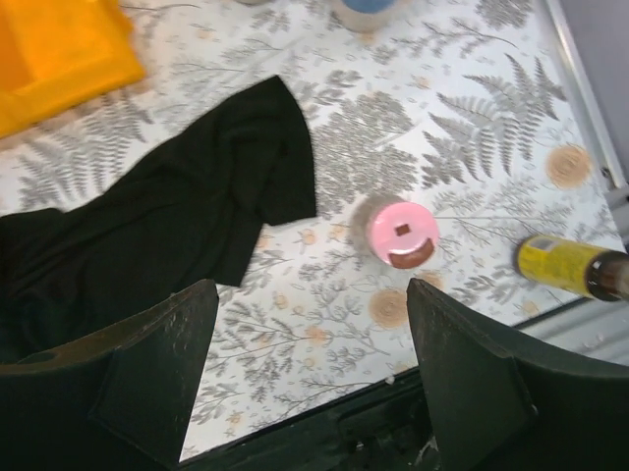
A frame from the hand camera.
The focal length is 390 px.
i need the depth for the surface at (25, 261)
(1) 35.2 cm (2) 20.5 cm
1
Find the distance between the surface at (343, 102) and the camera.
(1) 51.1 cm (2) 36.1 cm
2
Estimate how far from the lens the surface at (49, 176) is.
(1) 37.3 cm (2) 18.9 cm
1
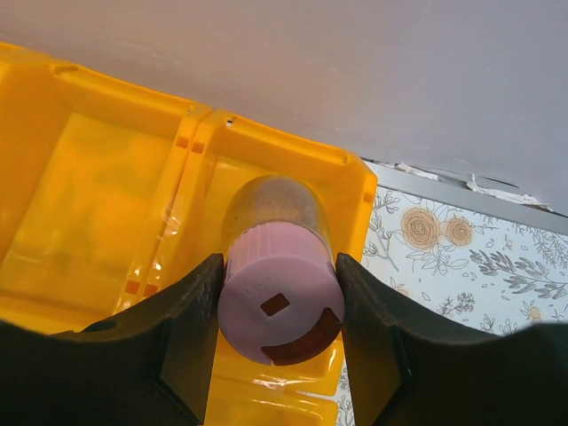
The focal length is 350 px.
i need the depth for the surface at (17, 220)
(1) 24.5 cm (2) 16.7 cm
1
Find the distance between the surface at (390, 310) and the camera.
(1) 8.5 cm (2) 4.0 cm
1
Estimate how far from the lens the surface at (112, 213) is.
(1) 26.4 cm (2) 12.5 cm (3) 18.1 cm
1
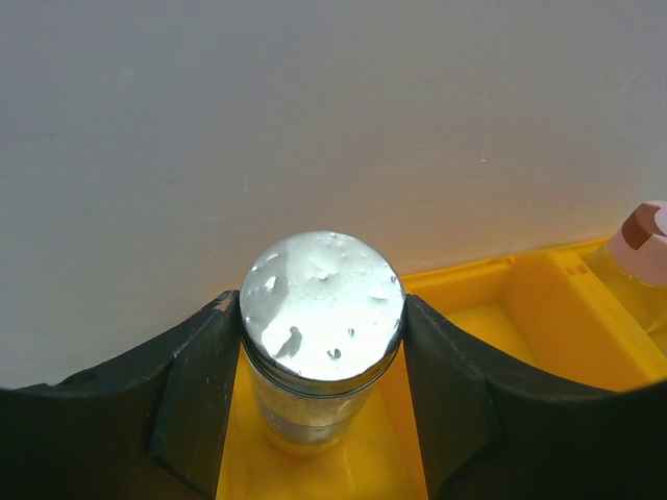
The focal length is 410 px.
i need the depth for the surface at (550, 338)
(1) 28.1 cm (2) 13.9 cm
1
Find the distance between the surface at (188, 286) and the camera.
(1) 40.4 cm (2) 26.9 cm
2
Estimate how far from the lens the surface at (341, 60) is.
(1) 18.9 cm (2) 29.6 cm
1
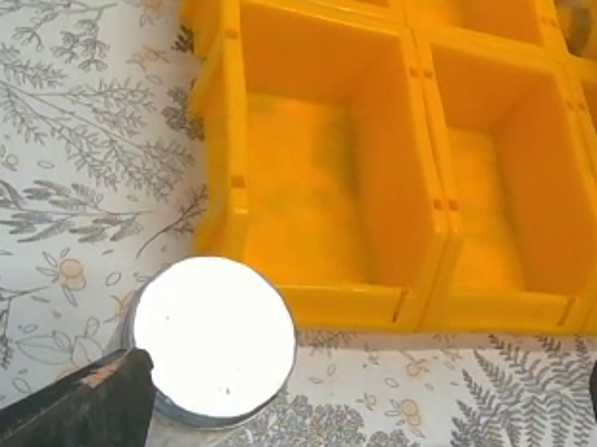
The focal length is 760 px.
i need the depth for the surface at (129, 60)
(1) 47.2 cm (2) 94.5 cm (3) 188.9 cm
1
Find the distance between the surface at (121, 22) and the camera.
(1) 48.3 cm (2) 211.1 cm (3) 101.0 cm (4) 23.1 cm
1
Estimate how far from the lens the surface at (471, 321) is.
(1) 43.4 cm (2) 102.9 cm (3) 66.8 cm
1
